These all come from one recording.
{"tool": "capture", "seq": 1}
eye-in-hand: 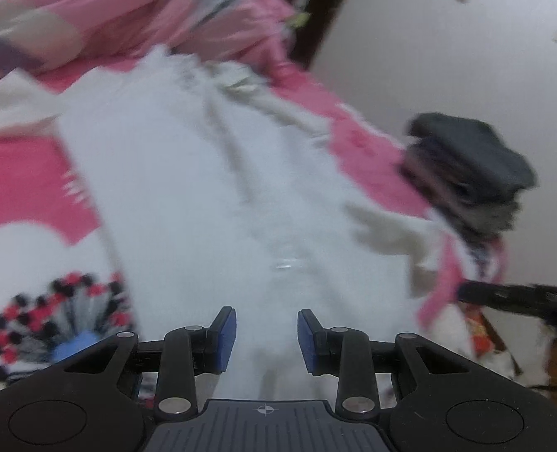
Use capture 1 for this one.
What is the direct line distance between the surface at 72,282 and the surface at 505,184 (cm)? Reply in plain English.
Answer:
The actual distance between the surface at 72,282 and the surface at 505,184 is close to 56.3 cm.
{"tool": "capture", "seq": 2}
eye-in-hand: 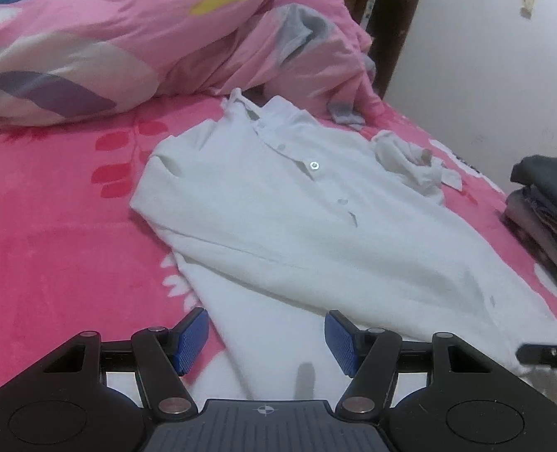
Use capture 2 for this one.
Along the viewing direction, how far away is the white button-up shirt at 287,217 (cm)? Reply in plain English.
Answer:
Seen from the camera, the white button-up shirt at 287,217 lies at a depth of 28.7 cm.
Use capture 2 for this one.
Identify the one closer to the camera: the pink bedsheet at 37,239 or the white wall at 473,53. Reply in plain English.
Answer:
Between the pink bedsheet at 37,239 and the white wall at 473,53, the one closer to the camera is the pink bedsheet.
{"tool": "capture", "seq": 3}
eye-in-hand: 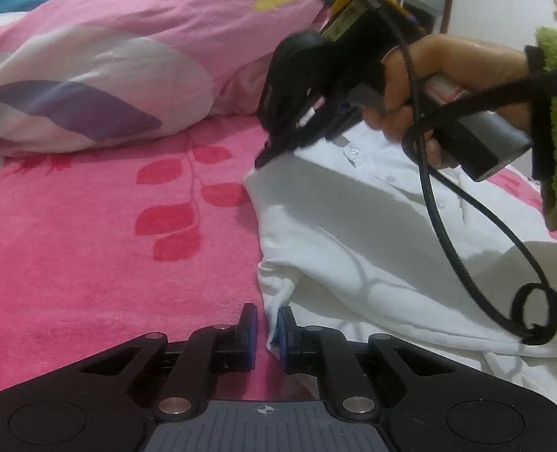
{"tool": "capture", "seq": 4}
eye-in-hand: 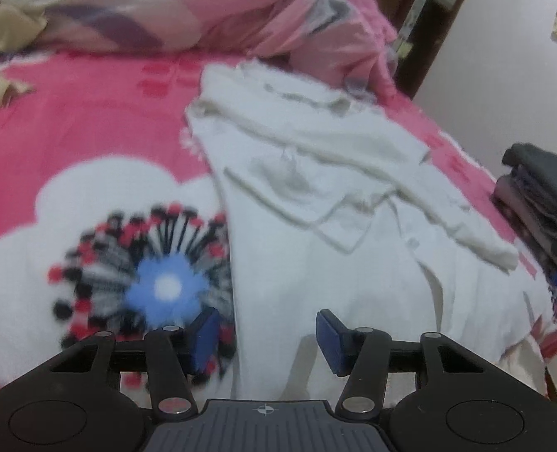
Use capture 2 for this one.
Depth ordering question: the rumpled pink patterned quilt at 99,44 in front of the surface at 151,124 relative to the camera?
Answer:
Yes.
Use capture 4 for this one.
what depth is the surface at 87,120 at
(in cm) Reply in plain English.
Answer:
The range from the camera to the surface at 87,120 is 24.6 cm.
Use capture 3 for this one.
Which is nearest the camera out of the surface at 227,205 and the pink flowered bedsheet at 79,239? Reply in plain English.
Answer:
Of the surface at 227,205 and the pink flowered bedsheet at 79,239, nearest the camera position is the pink flowered bedsheet at 79,239.
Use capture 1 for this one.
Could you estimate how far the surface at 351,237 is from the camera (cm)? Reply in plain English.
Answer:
The surface at 351,237 has a depth from the camera of 30.8 cm.
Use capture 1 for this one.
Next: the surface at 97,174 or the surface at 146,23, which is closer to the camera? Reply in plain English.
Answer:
Comparing the surface at 97,174 with the surface at 146,23, the nearer to the camera is the surface at 97,174.
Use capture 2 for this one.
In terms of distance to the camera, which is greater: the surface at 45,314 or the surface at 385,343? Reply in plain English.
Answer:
Of the surface at 45,314 and the surface at 385,343, the more distant from the viewpoint is the surface at 45,314.
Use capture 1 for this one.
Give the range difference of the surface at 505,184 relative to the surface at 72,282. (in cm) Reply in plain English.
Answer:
The additional distance from the camera to the surface at 505,184, beyond the surface at 72,282, is 24.3 cm.
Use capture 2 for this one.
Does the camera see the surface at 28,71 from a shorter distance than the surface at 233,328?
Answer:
No.
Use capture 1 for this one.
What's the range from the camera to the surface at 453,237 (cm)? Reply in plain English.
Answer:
The surface at 453,237 sits 45.5 cm from the camera.
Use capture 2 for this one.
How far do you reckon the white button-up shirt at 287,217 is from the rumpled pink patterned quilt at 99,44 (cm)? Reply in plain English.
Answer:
Between the white button-up shirt at 287,217 and the rumpled pink patterned quilt at 99,44, the distance is 31.5 cm.
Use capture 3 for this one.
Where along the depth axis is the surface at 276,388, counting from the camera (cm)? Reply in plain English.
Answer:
The z-distance from the camera to the surface at 276,388 is 11.8 cm.
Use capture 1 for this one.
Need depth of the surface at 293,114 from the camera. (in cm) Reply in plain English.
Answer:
The distance from the camera to the surface at 293,114 is 50.3 cm.
